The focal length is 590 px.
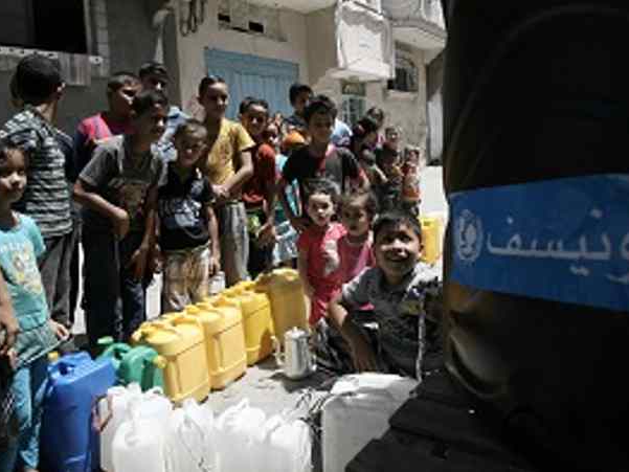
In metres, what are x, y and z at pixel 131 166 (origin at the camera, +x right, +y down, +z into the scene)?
(-1.00, -0.38, 3.16)

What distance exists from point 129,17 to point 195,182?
19.2ft

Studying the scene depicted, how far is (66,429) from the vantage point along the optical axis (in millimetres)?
2249

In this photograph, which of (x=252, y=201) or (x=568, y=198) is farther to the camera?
(x=252, y=201)

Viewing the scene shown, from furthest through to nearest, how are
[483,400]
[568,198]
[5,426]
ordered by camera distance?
[5,426], [483,400], [568,198]

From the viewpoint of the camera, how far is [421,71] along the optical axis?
20.0 meters

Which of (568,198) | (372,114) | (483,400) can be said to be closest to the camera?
(568,198)

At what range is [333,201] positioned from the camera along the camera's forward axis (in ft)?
12.0

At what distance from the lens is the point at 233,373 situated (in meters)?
3.37

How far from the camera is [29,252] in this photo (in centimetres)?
228

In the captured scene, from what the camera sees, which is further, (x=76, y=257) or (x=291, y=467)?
(x=76, y=257)

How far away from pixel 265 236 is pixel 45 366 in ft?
7.35

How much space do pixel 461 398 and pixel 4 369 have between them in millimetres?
1598

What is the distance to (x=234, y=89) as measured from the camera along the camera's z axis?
10964 mm

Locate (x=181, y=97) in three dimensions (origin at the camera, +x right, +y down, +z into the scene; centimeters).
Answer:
(-218, -227, 957)

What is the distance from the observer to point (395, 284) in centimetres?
258

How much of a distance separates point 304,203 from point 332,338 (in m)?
1.13

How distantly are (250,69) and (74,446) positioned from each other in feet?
33.2

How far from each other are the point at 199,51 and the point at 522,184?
393 inches

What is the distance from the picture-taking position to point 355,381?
6.16ft

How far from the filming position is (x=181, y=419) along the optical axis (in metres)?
2.10

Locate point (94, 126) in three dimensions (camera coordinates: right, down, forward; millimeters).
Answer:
(-1329, -665, 3489)

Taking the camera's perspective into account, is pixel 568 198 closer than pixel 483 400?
Yes
